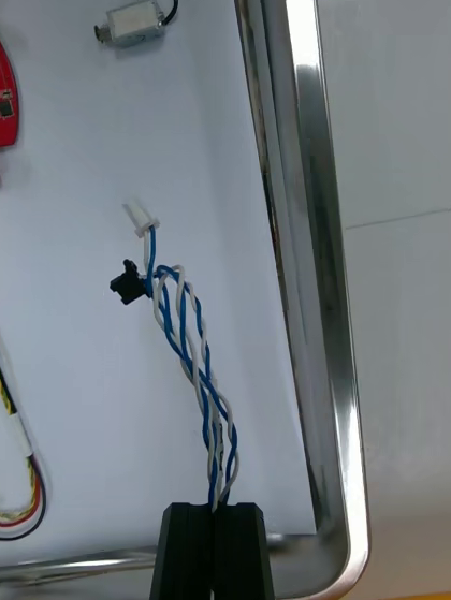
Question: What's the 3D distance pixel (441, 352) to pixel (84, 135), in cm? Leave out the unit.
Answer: 19.6

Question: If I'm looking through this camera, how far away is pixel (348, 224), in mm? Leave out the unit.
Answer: 197

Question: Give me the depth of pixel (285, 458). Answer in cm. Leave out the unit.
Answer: 21.7

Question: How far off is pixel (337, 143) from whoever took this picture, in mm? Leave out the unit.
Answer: 190

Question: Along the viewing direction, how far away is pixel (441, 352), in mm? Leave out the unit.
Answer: 209

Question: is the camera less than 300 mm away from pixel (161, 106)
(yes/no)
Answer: yes

